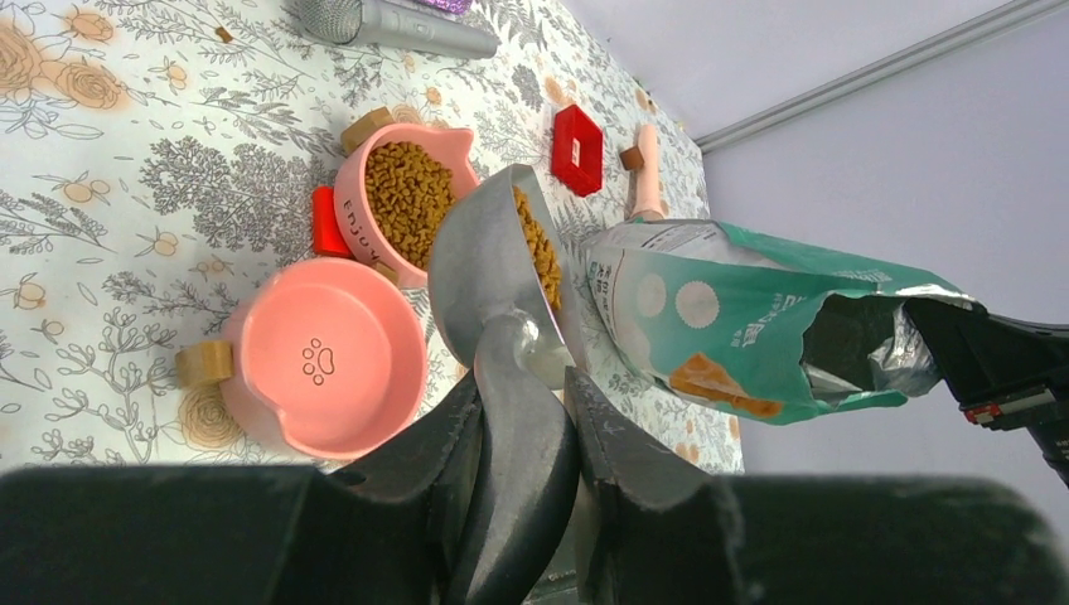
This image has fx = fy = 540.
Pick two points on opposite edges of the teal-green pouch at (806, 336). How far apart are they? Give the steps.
True size ≈ 34.6 cm
Edges: (589, 285), (935, 367)
Size in pixels = √((935 - 589)² + (367 - 285)²) = 356 px
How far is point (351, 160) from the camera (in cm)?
39.2
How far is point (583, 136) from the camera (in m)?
0.724
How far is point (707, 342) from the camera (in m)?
0.442
